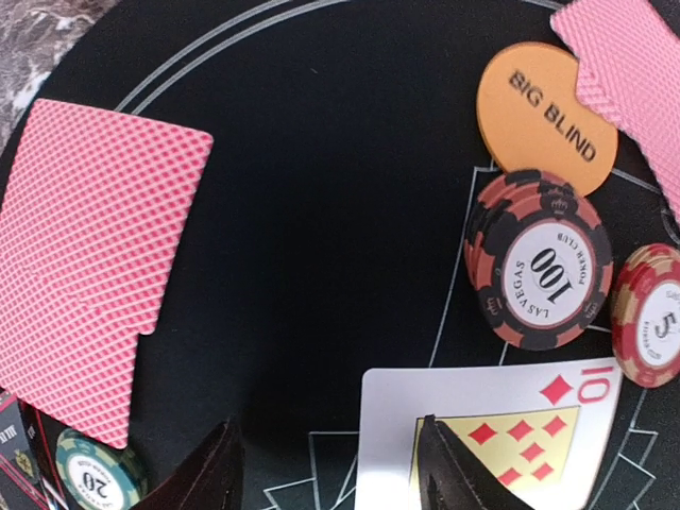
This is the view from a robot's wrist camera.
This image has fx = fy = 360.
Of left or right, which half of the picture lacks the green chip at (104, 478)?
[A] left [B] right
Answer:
B
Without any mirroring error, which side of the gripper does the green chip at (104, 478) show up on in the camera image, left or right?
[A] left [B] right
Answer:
A
